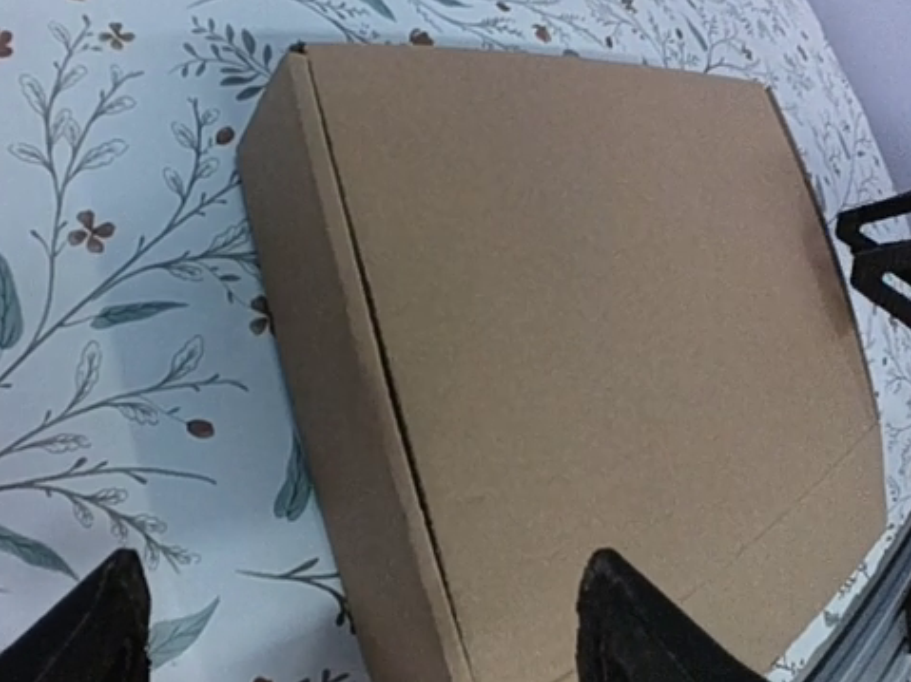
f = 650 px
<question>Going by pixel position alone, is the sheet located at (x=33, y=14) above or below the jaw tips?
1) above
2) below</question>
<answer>1)</answer>
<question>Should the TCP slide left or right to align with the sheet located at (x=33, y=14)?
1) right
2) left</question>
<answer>2)</answer>
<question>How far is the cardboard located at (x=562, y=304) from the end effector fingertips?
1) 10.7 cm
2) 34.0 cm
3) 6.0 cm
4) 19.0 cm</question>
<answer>1)</answer>
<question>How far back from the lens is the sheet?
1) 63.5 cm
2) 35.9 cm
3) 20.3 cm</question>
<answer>3)</answer>
